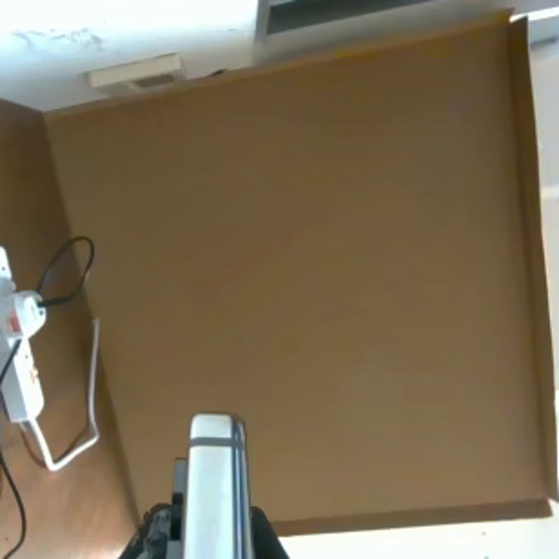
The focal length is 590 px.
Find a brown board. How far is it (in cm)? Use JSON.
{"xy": [302, 196], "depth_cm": 98.2}
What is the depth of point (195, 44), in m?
0.728
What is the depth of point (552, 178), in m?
2.194
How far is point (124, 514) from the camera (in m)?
1.081
